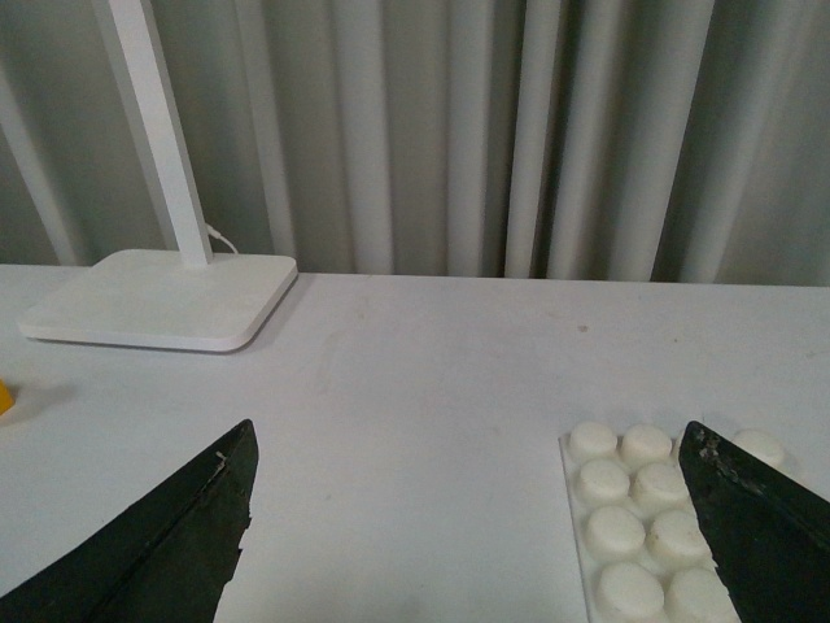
What's the along-axis gap between the gripper tips and the yellow block? Answer in cm.

~20.6 cm

Does the yellow block appear on the left or right relative to the tool tip?

Left

